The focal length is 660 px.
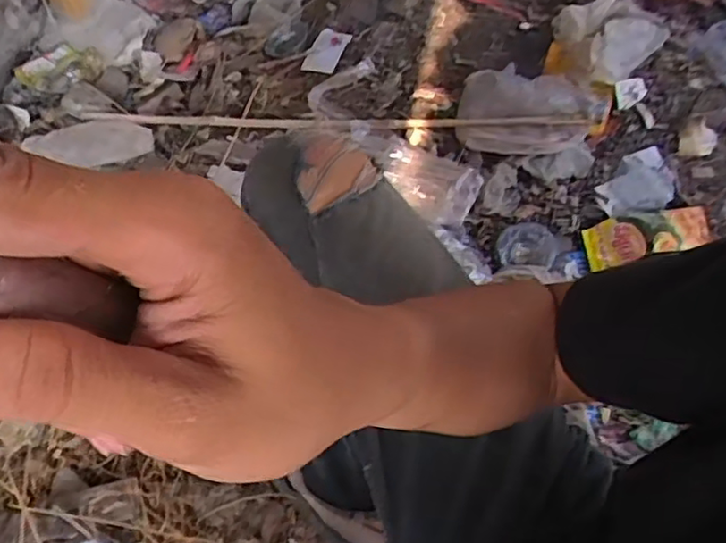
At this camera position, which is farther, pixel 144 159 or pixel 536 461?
pixel 144 159

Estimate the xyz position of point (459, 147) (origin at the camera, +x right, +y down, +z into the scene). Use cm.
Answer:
(16.2, -20.9, 110.7)

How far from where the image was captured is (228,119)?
1.168 meters

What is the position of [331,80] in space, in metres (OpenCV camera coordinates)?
(-0.057, -0.344, 1.183)

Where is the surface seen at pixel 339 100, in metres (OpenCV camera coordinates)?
(-0.042, -0.306, 1.175)

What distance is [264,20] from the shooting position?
1.320 meters

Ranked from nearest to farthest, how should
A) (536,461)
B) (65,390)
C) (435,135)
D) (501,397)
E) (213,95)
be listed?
(65,390) < (501,397) < (536,461) < (435,135) < (213,95)

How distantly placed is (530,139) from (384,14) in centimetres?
41.6

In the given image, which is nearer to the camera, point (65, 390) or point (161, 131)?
point (65, 390)

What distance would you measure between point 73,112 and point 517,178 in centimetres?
80.8

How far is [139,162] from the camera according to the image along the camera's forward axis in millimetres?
1174

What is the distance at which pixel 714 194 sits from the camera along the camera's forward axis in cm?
102.1

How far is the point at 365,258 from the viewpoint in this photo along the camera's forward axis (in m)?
0.527

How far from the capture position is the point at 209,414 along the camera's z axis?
157mm

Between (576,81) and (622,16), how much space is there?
192 mm

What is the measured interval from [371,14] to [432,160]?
368 millimetres

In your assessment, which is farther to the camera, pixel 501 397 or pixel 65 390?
pixel 501 397

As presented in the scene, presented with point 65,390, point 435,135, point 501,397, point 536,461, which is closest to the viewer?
point 65,390

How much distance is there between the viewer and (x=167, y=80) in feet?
4.134

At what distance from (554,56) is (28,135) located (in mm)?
943

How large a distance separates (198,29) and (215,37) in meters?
0.037

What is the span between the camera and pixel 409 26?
48.71 inches

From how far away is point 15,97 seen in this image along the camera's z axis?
119.1cm
